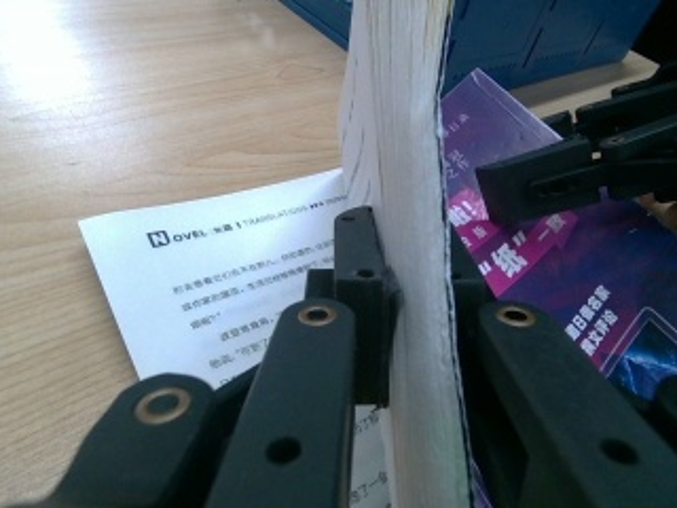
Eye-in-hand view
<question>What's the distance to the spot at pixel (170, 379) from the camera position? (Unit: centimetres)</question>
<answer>6.6cm</answer>
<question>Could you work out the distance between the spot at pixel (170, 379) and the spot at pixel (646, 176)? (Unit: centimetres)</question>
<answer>13.8cm</answer>
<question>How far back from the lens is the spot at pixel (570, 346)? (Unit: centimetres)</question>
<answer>6.6cm</answer>
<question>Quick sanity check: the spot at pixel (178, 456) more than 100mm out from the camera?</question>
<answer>no</answer>
